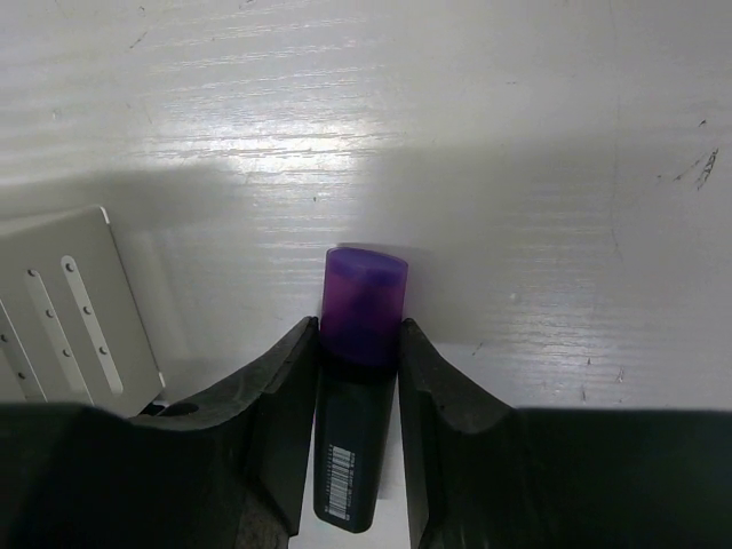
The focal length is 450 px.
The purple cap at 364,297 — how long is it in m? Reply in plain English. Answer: The object referred to as the purple cap at 364,297 is roughly 0.035 meters long.
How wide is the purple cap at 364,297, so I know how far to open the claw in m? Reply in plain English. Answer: Measured across, the purple cap at 364,297 comes to 0.024 meters.
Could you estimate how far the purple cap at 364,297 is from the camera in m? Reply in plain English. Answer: Measured from the camera, the purple cap at 364,297 is 0.132 meters away.
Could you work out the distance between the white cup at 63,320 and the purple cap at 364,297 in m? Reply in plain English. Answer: The distance from the white cup at 63,320 to the purple cap at 364,297 is 0.092 meters.
